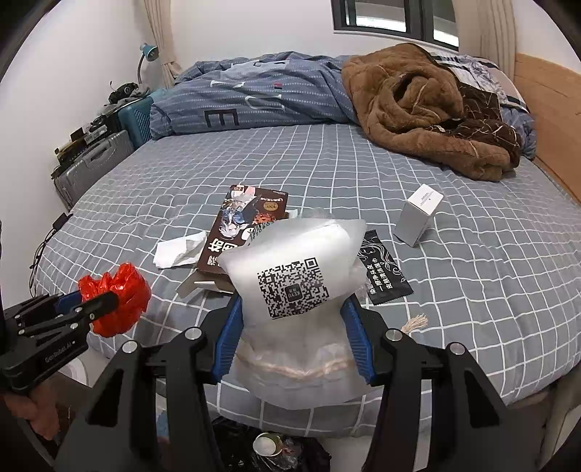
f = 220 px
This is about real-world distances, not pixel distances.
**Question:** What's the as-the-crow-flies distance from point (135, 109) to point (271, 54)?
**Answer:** It comes to 778 mm.

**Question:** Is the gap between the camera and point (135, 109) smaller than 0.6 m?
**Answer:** No

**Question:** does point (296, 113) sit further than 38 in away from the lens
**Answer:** No

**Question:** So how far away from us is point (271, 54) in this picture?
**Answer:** I'd say 898 mm.

